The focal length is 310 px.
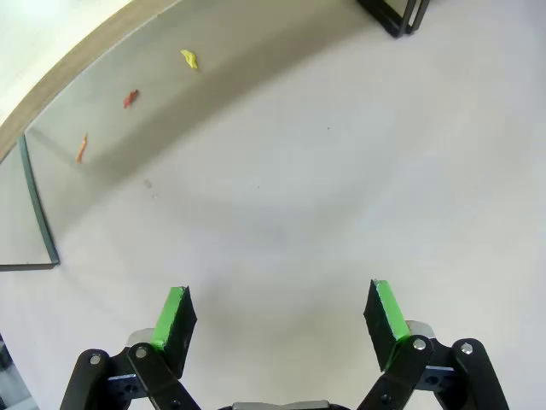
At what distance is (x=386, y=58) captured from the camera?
236mm

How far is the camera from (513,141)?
215 millimetres

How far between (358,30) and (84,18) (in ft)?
0.754

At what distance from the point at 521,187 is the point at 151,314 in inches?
13.53

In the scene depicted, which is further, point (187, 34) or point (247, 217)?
point (187, 34)

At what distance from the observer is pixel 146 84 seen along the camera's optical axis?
0.863ft

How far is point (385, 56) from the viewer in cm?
23.6

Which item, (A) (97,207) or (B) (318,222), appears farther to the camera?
(A) (97,207)

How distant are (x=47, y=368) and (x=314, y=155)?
366 mm

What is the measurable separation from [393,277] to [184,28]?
297 mm

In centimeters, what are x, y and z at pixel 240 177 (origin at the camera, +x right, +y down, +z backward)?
(-2.6, -2.5, -24.2)

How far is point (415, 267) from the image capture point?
0.219 metres

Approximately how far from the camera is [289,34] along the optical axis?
249 mm

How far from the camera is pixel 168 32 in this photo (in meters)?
0.267

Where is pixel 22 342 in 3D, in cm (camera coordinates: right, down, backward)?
(-30.2, 15.9, -25.9)

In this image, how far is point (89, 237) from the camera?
256 mm

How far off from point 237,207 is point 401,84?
0.171 meters

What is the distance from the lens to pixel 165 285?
24.2 centimetres

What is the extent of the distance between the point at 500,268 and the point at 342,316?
14.3 cm

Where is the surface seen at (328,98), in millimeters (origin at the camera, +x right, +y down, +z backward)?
(45, -90, -239)

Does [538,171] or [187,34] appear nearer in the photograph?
[538,171]
